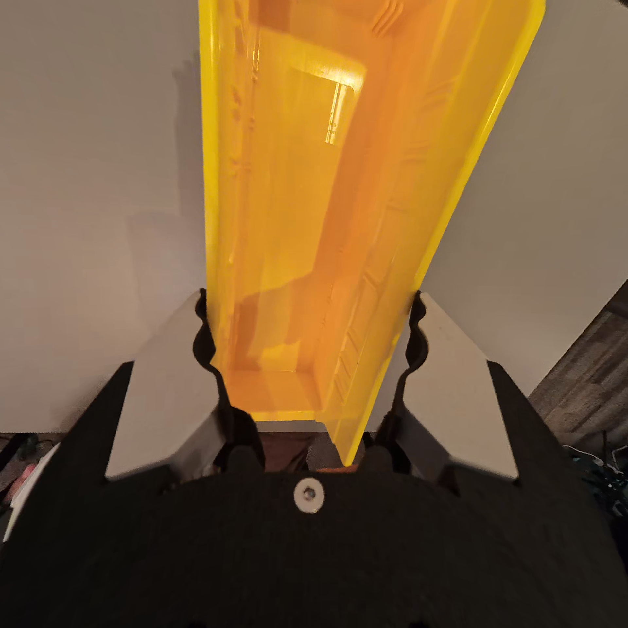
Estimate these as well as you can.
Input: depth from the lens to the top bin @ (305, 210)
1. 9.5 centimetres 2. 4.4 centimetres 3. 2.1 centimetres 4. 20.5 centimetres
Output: 4.
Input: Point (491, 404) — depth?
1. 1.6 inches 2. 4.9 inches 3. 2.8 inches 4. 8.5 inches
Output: 3.
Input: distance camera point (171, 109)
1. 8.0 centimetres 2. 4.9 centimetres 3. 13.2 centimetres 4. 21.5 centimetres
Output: 4.
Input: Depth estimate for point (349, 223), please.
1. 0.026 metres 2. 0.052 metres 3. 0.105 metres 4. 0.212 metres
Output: 4.
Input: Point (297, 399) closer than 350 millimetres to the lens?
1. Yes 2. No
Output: 1.
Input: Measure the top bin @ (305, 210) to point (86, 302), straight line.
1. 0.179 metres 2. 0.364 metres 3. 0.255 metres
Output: 3.
